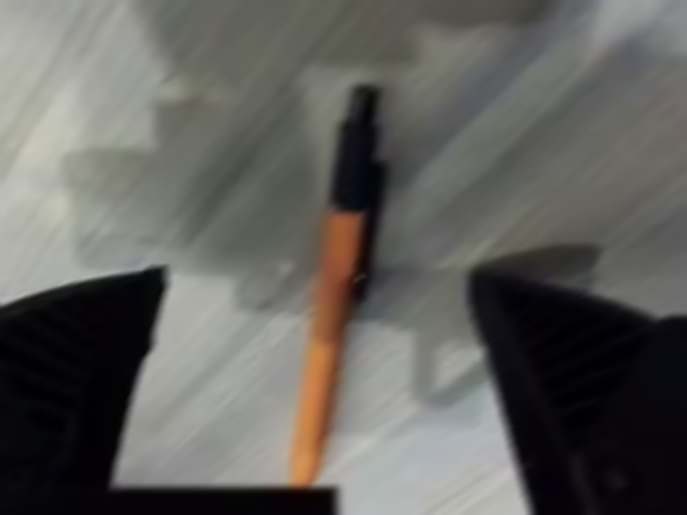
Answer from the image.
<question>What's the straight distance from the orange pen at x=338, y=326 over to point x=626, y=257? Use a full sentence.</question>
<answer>The vector from the orange pen at x=338, y=326 to point x=626, y=257 has a length of 8.3 cm.</answer>
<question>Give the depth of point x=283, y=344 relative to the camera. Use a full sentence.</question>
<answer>The camera is separated from point x=283, y=344 by 23.0 cm.</answer>
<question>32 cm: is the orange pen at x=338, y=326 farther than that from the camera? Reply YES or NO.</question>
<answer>NO.</answer>
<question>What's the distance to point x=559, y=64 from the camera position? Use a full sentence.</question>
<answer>The distance from the camera to point x=559, y=64 is 17.9 cm.</answer>
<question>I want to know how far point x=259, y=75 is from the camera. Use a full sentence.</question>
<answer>Point x=259, y=75 has a depth from the camera of 18.5 cm.</answer>
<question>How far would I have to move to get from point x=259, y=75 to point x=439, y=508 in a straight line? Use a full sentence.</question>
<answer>The estimated distance from point x=439, y=508 to point x=259, y=75 is 16.7 cm.</answer>
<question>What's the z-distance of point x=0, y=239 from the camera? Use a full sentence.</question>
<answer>Point x=0, y=239 lies at roughly 21.7 cm from the camera.</answer>
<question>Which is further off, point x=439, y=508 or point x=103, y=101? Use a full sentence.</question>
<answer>Of point x=439, y=508 and point x=103, y=101, the camera is farther from point x=439, y=508.</answer>
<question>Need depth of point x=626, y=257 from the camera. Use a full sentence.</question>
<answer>In camera coordinates, point x=626, y=257 has a depth of 20.6 cm.</answer>
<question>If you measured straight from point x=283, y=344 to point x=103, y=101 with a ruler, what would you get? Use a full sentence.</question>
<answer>The 3D distance between point x=283, y=344 and point x=103, y=101 comes to 9.2 cm.</answer>
